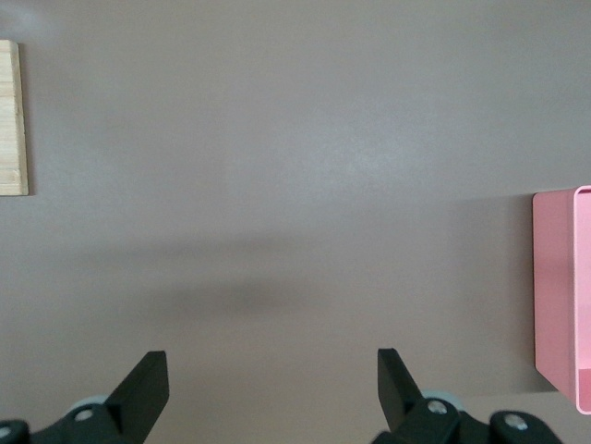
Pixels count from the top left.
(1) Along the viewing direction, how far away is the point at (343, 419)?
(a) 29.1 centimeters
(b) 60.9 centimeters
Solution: (b)
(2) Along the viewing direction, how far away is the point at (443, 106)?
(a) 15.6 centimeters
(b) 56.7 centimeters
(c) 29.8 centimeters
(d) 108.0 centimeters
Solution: (b)
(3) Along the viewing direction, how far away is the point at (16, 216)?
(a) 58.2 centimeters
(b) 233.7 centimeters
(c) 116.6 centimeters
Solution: (a)
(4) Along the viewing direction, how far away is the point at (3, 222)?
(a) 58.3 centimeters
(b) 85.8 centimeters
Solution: (a)
